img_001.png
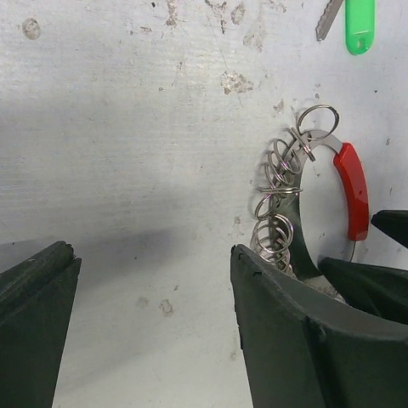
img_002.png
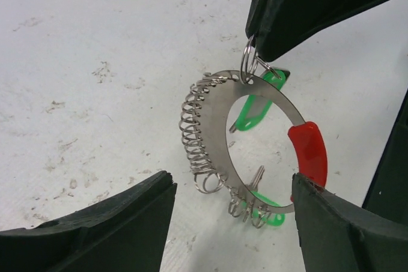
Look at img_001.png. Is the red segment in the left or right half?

right

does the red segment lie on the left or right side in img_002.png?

right

